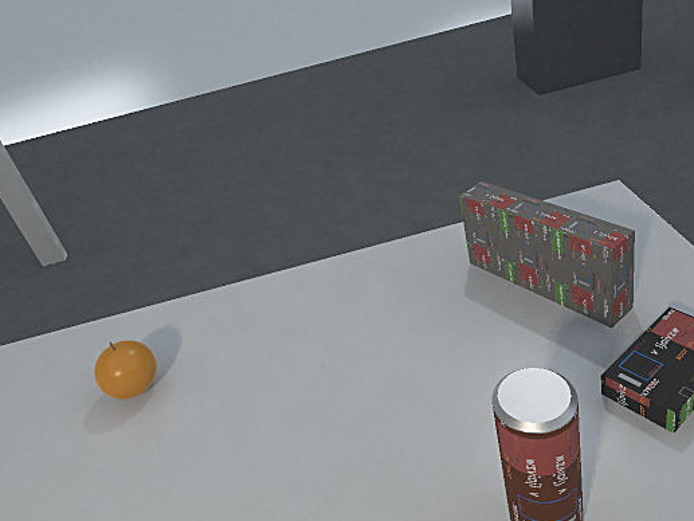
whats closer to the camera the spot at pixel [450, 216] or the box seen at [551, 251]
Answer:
Going with the box seen at [551, 251].
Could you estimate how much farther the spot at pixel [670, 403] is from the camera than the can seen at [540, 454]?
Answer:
by 10.4 centimetres
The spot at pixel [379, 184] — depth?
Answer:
Roughly 293.9 centimetres.
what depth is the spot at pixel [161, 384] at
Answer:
The depth is 69.0 centimetres.
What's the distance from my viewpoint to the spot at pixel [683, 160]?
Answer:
I'd say 249.4 centimetres.
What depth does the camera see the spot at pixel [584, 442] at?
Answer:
It's 50.4 centimetres away.
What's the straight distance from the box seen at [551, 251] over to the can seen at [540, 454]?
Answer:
About 27.4 centimetres, straight-line.
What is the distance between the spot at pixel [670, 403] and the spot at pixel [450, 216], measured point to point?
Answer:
approx 210.7 centimetres
